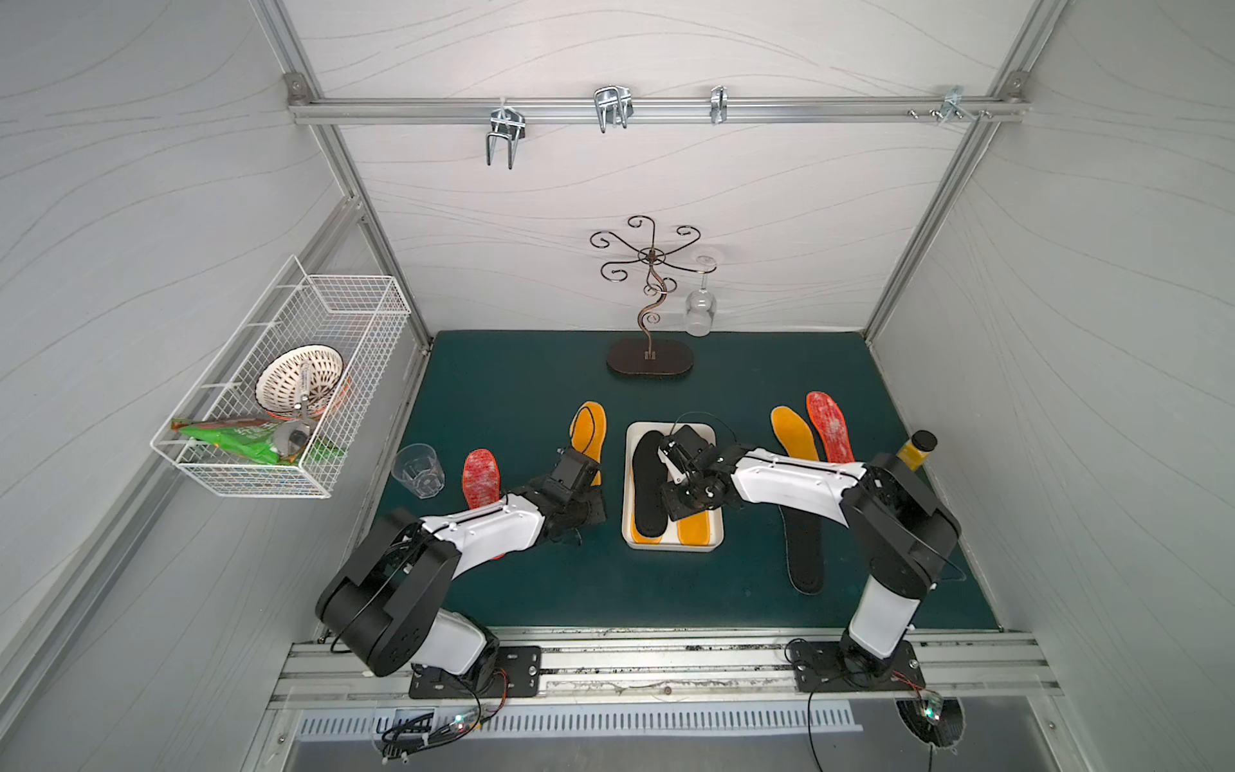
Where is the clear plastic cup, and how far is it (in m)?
(417, 466), 0.957 m
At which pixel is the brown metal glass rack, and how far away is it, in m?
(630, 358), 1.176 m
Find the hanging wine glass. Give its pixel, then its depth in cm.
(701, 307), 99.6 cm
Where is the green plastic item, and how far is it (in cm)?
(258, 439), 56.2 cm
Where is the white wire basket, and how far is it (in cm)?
(280, 406), 65.6 cm
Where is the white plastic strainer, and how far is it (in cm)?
(301, 380), 65.3 cm
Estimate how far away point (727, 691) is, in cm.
74.3
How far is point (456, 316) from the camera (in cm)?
122.2
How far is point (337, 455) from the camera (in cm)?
62.8
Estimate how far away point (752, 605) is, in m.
0.83
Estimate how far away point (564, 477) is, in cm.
72.0
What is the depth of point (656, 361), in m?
1.18
